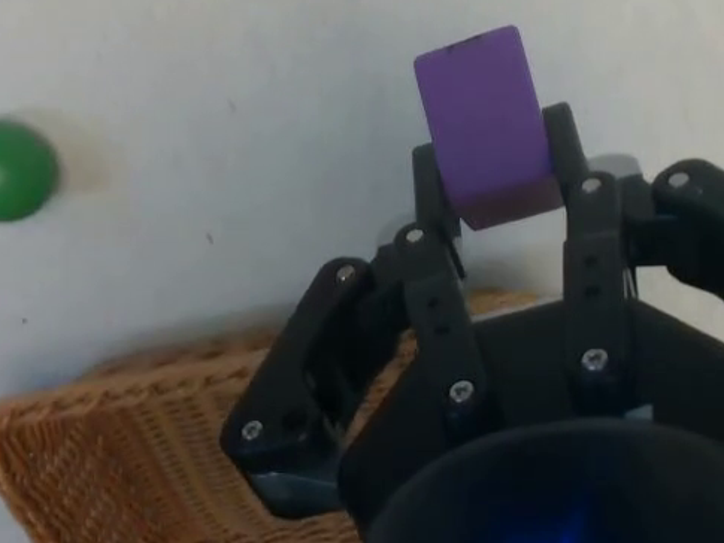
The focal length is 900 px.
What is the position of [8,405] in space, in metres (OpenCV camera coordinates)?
(-0.159, 0.060, 0.412)

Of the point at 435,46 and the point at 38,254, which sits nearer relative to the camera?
the point at 435,46

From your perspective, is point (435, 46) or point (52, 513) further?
point (52, 513)

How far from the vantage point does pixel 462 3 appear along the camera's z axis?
0.353m

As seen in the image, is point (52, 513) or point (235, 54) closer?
point (235, 54)

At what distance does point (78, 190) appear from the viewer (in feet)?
1.358

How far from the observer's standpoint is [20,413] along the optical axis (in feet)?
1.353

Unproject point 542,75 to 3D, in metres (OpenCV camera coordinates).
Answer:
(0.072, -0.078, 0.366)

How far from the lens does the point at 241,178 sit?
1.324 feet

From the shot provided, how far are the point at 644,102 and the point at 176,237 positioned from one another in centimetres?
21.4

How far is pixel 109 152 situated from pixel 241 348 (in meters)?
0.107

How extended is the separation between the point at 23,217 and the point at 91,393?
8.2 centimetres

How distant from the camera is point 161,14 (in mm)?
365

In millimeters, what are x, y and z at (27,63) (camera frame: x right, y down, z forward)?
(-137, -85, 381)

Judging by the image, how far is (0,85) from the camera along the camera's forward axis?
38.8 cm

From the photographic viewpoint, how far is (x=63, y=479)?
0.466m

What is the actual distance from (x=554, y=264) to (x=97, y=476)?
0.871ft

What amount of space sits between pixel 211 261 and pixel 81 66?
0.341ft

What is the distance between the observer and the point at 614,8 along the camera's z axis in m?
0.349

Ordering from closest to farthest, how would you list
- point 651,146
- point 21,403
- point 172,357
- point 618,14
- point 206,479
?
point 618,14 → point 651,146 → point 21,403 → point 172,357 → point 206,479

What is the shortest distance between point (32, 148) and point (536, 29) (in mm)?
211

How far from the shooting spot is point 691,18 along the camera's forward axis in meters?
0.349

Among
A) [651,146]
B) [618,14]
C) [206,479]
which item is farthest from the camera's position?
[206,479]
